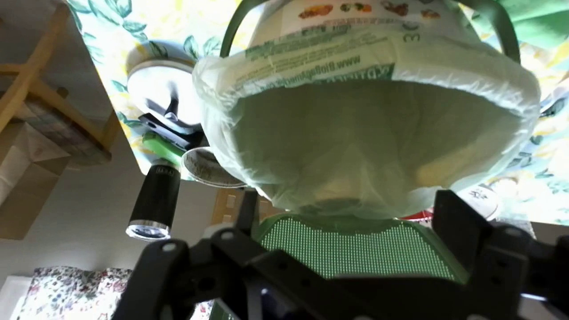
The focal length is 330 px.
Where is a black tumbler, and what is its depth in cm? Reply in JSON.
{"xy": [149, 227], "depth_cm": 66.6}
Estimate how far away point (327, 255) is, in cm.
35.9
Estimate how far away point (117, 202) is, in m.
1.522
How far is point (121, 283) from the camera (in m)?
1.303
